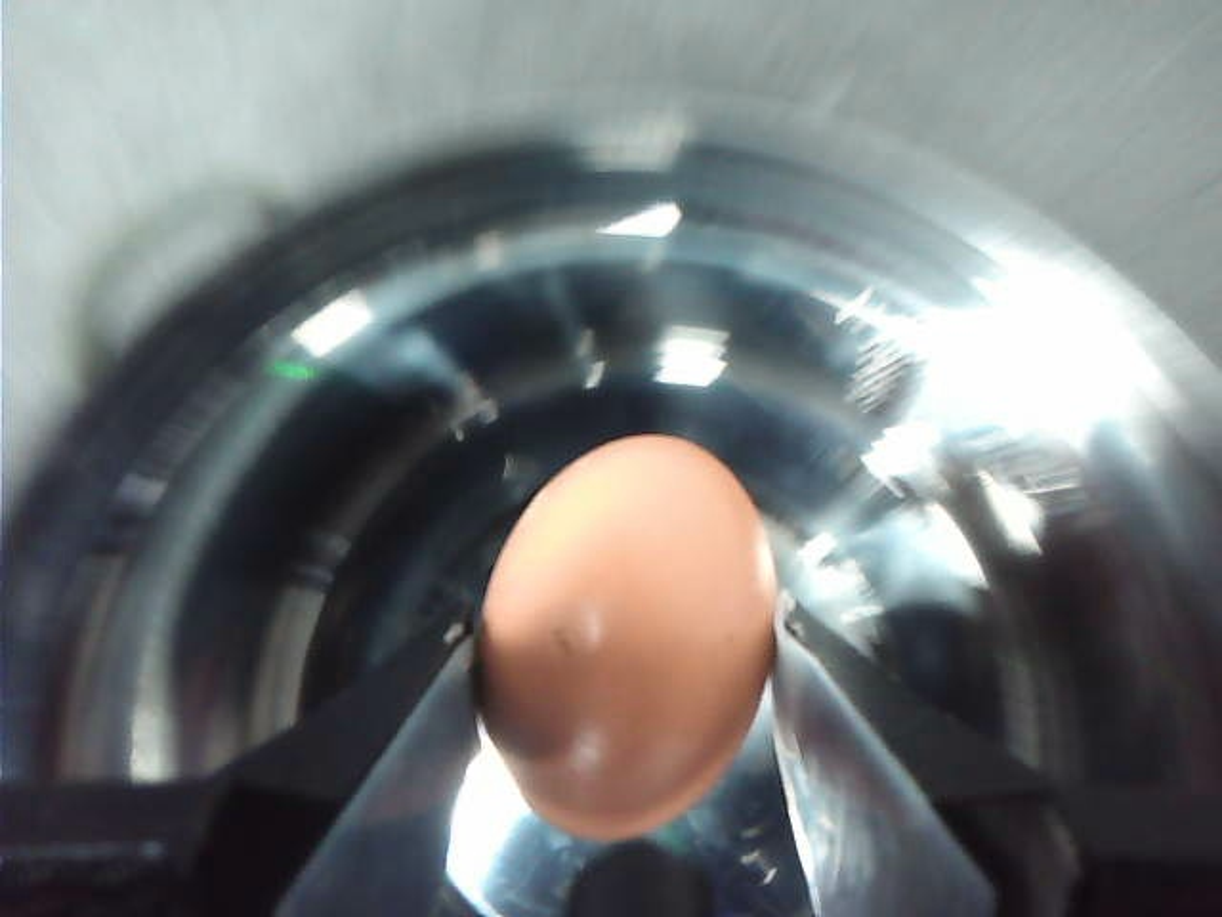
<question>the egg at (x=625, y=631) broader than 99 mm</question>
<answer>no</answer>
